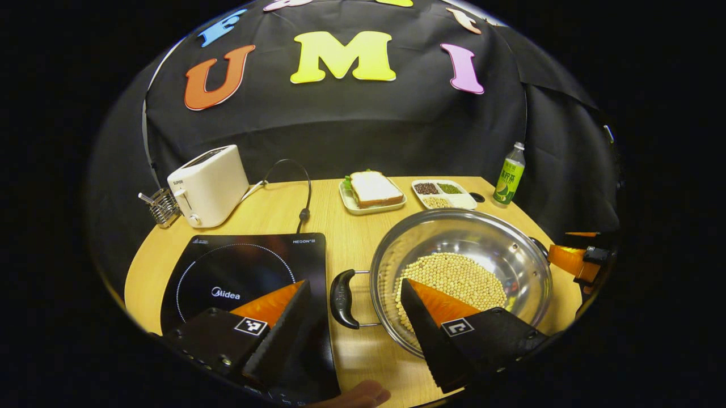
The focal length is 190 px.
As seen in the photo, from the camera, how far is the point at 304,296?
0.427ft

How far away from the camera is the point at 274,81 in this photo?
0.439 metres

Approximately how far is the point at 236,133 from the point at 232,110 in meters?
0.112

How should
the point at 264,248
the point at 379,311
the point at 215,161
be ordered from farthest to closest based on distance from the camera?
the point at 215,161 → the point at 264,248 → the point at 379,311

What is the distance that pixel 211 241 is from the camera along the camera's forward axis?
0.836 feet

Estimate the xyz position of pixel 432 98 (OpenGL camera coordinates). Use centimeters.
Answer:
(27.5, 47.9, -54.5)

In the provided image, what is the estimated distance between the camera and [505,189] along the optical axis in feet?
1.279

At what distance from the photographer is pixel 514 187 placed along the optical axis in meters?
0.372

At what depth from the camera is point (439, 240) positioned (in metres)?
0.292

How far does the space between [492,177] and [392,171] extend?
1.996 feet

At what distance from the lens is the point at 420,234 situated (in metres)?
0.280

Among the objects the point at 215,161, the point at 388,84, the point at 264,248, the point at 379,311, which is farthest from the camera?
the point at 388,84

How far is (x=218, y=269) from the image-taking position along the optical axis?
20.3 cm

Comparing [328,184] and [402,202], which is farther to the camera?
[328,184]

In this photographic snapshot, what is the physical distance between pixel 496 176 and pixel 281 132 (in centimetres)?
108.6

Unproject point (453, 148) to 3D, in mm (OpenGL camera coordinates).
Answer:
(404, 290, -687)

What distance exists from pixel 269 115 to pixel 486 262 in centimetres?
77.5

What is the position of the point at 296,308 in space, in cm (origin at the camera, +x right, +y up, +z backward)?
(-4.8, -8.7, -10.9)

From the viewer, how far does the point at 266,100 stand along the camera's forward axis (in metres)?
0.473

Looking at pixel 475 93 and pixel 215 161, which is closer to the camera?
pixel 215 161

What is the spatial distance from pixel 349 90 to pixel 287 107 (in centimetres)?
22.7

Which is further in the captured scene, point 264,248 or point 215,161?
point 215,161

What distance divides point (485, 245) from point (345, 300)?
0.270m
